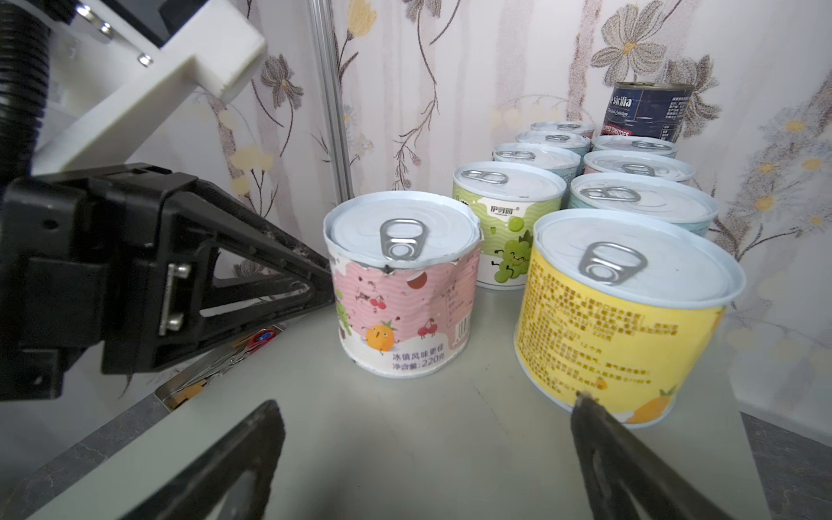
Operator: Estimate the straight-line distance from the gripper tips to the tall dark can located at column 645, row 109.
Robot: From the end effector fingertips to the tall dark can located at column 645, row 109 it is 14 inches.
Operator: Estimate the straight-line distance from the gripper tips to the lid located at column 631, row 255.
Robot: From the end effector fingertips to the lid located at column 631, row 255 it is 4 inches.
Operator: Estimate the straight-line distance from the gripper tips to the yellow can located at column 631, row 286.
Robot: From the end effector fingertips to the yellow can located at column 631, row 286 it is 3 inches.
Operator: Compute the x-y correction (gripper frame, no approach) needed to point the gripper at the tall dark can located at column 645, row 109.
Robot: In gripper coordinates, pointing the fingers straight at the tall dark can located at column 645, row 109 calls for a shift of 9 inches to the right and 3 inches up.
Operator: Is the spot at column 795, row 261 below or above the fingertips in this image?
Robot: The spot at column 795, row 261 appears above the fingertips in the image.
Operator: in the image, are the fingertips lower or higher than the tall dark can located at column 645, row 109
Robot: In the image, the fingertips appear lower than the tall dark can located at column 645, row 109.
